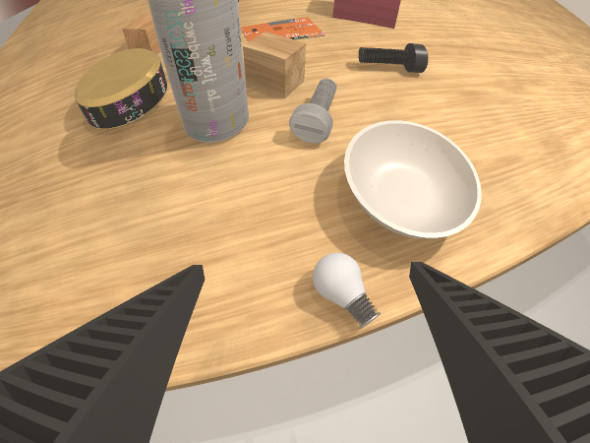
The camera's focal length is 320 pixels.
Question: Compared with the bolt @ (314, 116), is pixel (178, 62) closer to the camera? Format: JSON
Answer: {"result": true}

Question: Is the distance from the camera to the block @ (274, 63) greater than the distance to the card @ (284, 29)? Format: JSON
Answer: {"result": false}

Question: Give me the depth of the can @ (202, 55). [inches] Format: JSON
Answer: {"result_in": 6.5}

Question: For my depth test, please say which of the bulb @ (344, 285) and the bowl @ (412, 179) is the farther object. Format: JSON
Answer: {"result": "bowl"}

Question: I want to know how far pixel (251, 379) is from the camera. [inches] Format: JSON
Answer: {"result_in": 32.2}

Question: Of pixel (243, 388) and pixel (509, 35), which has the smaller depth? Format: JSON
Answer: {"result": "pixel (509, 35)"}

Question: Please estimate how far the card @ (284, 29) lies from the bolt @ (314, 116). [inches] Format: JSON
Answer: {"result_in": 7.6}

